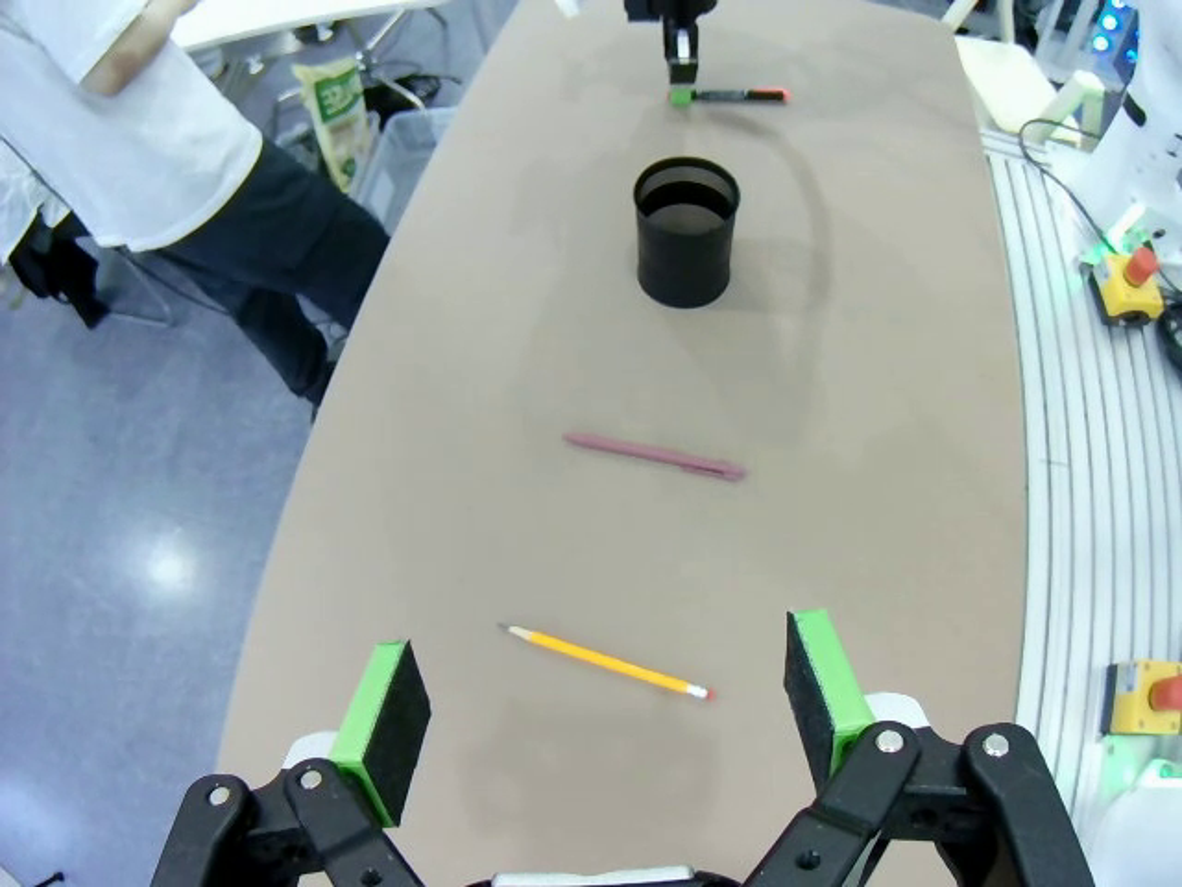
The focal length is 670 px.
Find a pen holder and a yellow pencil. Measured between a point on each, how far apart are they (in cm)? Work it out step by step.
Pen holder: at (687, 198), depth ≈ 52.0 cm
Yellow pencil: at (540, 638), depth ≈ 46.5 cm
Difference across the image ≈ 36.0 cm
Depth difference = 52.0 - 46.5 = 5.5 cm
Distance = √(difference across the image² + depth difference²) = √(36.0² + 5.5²) = 36.4 cm
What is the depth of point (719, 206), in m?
0.513
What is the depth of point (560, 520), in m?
0.503
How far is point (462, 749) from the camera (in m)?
0.446
